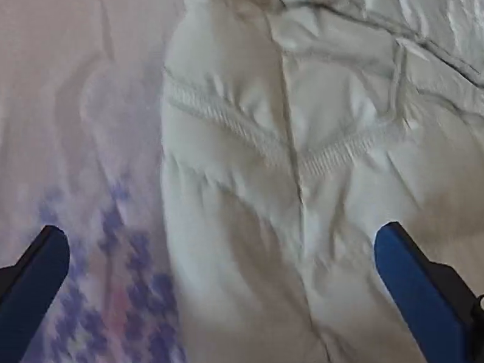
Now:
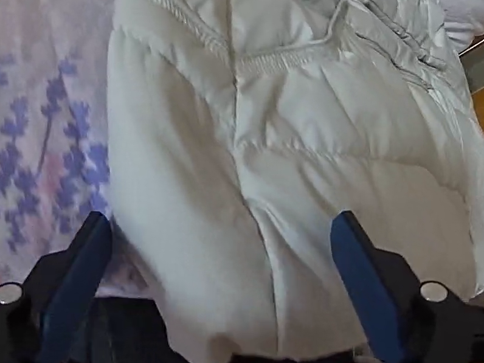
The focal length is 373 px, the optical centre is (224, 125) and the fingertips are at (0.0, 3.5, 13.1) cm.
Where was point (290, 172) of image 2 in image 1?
[359, 285]
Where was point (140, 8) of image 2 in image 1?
[190, 128]
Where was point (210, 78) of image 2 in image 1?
[273, 198]
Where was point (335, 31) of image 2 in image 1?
[398, 102]
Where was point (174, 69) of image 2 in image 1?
[234, 197]
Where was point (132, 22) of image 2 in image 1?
[183, 147]
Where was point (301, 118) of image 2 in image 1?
[369, 218]
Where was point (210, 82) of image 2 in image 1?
[274, 203]
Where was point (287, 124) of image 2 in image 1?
[355, 229]
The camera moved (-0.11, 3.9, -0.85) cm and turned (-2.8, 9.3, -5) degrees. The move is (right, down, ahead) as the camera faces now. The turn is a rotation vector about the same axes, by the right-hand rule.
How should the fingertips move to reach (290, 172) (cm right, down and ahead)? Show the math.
Match in image 1: (359, 285)
Lens distortion: too large to triangulate
Depth by eye: about 13.3 cm
Right of the camera = (x - centre x) * depth / focal length = (290 - 224) * 13.3 / 373 = 2.4 cm
Down from the camera = (y - centre y) * depth / focal length = (172 - 125) * 13.3 / 373 = 1.7 cm
From the fingertips = (right, down, depth) - fingertips = (2.4, 1.7, 13.3) - (0.0, 3.5, 13.1) = (2.4, -1.8, 0.2) cm
Between the fingers? maybe
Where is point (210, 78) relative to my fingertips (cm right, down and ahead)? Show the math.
Match in image 1: (273, 198)
Lens distortion: small
Corrected for the turn = (273, 198) rotated by (2.8, -9.3, 5) degrees = (206, 180)
Disparity in y = 180 - 78 = 102 px
Pixels from centre = 180 - 125 = 55 px
Depth = (focal length * move down - pixels from centre * move ahead) / disparity = (373 * 3.9 - 55 * (-0.85)) / 102 = (1454.7 - (-46.75)) / 102 = 1501.45 / 102 = 14.7 cm
Right of the camera = (x - centre x) * depth / focal length = (210 - 224) * 14.7 / 373 = -0.6 cm
Down from the camera = (y - centre y) * depth / focal length = (78 - 125) * 14.7 / 373 = -1.9 cm
From the fingertips = (right, down, depth) - fingertips = (-0.6, -1.9, 14.7) - (0.0, 3.5, 13.1) = (-0.6, -5.4, 1.6) cm
Between the fingers? no
